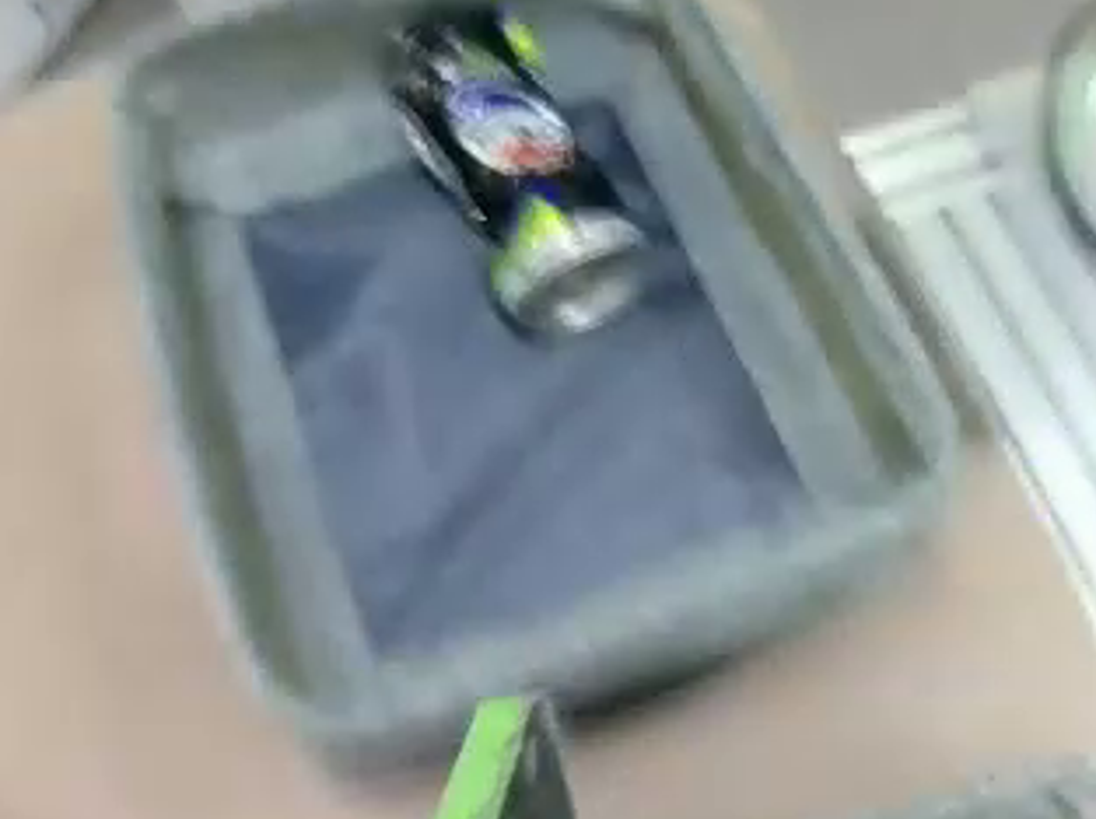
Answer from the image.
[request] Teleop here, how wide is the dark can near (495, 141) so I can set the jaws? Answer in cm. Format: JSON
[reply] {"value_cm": 4.8}
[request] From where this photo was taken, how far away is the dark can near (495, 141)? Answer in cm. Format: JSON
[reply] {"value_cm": 45.6}
